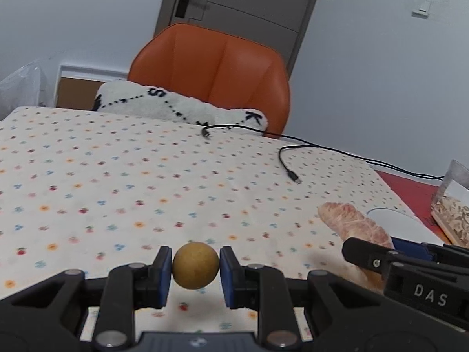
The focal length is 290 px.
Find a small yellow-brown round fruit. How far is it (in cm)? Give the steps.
Pixel: (195, 264)
Edges: (195, 241), (195, 288)
Size in pixels = 288 - 241 = 47 px
Actual size ≈ 2.4 cm
Depth = focal length * actual size / size in pixels = 290 * 2.4 / 47 = 14.8 cm
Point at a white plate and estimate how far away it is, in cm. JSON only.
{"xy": [397, 223], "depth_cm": 33.0}
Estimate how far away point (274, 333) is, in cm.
6.3
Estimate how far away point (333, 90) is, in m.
1.348
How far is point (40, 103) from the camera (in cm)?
128.8
